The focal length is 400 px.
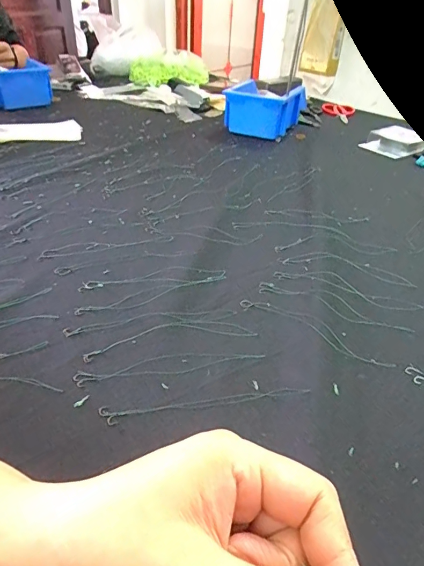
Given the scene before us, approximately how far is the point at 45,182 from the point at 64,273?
246 mm

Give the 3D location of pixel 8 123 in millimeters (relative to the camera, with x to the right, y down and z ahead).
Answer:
(-382, -298, 757)

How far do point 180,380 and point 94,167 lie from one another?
18.05 inches

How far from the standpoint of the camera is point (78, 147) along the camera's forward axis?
72.1cm

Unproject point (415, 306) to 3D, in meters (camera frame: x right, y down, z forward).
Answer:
(0.202, 0.024, 0.400)

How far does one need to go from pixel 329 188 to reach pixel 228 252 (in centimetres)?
23.7

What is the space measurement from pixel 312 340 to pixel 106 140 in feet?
1.93

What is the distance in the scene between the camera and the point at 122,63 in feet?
4.07

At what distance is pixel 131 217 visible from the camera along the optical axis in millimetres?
523

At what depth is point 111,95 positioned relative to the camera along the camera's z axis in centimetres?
105.8

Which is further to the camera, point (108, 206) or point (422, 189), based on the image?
point (422, 189)

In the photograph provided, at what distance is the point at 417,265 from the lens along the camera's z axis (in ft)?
1.50

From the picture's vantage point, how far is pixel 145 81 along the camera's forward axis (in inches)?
44.29

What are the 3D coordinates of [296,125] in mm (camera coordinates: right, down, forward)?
(182, -338, 868)

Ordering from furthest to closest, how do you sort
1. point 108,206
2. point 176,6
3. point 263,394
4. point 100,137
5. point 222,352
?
1. point 176,6
2. point 100,137
3. point 108,206
4. point 222,352
5. point 263,394

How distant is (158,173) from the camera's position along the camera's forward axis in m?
0.64

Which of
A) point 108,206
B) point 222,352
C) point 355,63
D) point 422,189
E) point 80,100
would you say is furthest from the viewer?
point 355,63

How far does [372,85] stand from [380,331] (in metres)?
1.79

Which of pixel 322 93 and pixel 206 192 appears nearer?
pixel 206 192

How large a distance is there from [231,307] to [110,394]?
14.2cm

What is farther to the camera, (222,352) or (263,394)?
(222,352)

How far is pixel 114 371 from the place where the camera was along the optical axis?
1.057ft

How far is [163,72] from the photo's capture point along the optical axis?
112.5 centimetres
